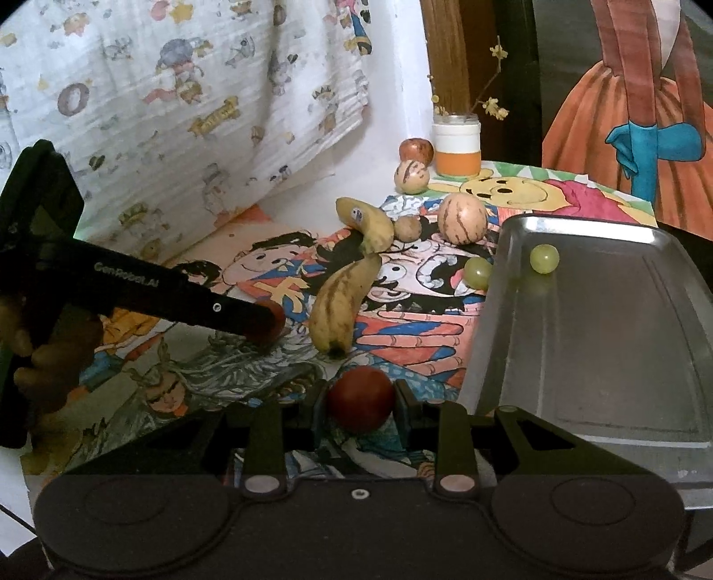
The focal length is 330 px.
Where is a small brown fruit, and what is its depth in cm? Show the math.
Position in the image: (408, 228)
Edge pixels: (394, 229), (421, 229)
Size in pixels = 421 − 394 = 27 px
True size ≈ 2.7 cm
Distance from the camera = focal length × true size ÷ size in pixels = 330 × 2.7 ÷ 27 = 33.0 cm
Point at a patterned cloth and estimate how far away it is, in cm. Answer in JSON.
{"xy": [178, 112], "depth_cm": 27.4}
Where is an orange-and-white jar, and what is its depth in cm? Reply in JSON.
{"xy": [458, 151], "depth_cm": 48.4}
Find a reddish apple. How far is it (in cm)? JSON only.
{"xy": [415, 151], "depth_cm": 56.0}
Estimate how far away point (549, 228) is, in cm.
30.5
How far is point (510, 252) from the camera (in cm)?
27.2
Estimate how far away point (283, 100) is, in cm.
38.3
